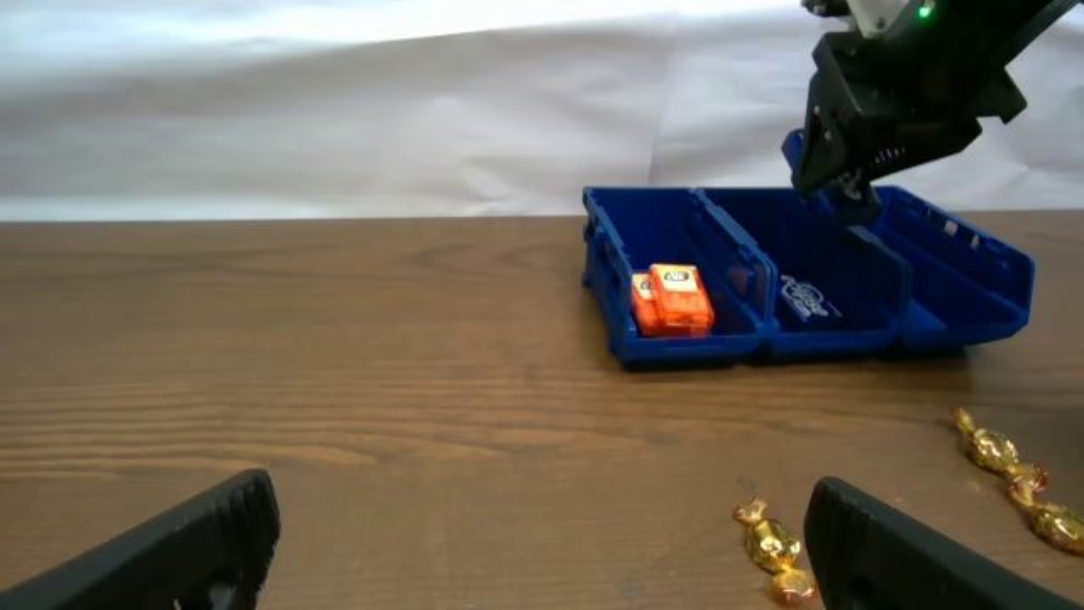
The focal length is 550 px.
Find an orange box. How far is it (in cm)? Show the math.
Pixel: (683, 305)
Edges: (657, 303), (707, 295)
Size in the image = √((707 - 657)² + (303 - 295)²) = 51 px
Real size ≈ 3.7 cm
Depth = focal length × real size / size in the image = 550 × 3.7 / 51 = 39.9 cm
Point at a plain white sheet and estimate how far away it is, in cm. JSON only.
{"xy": [212, 109], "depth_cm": 52.8}
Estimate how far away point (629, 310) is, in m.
0.36
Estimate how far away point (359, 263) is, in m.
0.51
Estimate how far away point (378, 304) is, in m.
0.46
